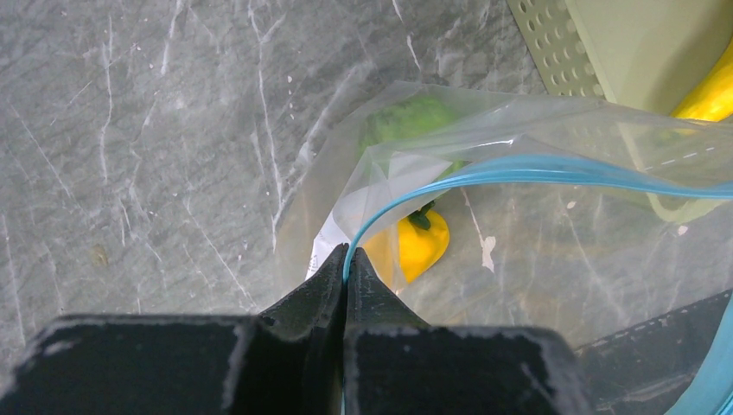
> Which one is more distant from the lens: pixel (506, 39) or pixel (571, 378)?
Pixel (506, 39)
> what is distance of pixel (677, 69) to the camera
30.6 cm
> Could you estimate how far pixel (99, 222) is from the camera?
31.8 cm
> From this vantage point, how far off is pixel (302, 253)?
32.7 cm
> What is the Euclidean distance between pixel (99, 222) and pixel (571, 378)?
37.7 cm
> Estimate how far pixel (530, 213) lies from pixel (506, 39) in the physical scene.
14.7 cm
> Pixel (677, 69) and pixel (691, 63): distance?
1.3 cm
> What is the depth value of pixel (530, 213)?
32.6 cm
